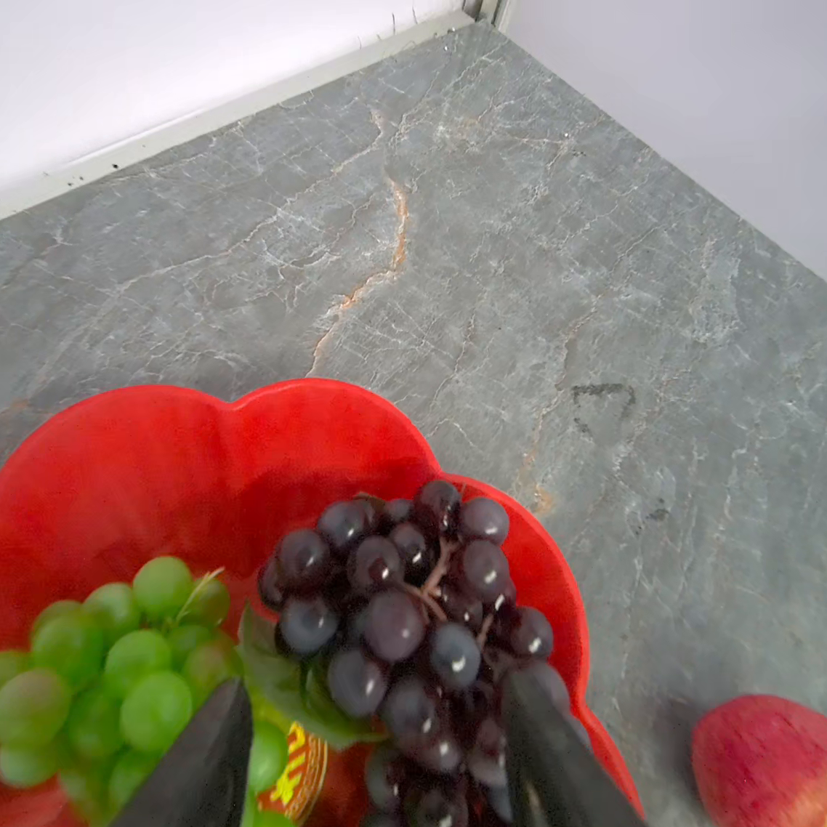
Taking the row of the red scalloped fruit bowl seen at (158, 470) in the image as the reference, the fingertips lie below it.
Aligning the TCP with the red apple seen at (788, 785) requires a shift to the right.
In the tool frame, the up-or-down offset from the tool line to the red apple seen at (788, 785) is 90 millimeters down.
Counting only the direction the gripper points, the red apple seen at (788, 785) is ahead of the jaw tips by 36 millimeters.
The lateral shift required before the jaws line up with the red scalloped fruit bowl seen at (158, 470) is 80 millimeters left.
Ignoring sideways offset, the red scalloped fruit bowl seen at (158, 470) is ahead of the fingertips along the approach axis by 107 millimeters.
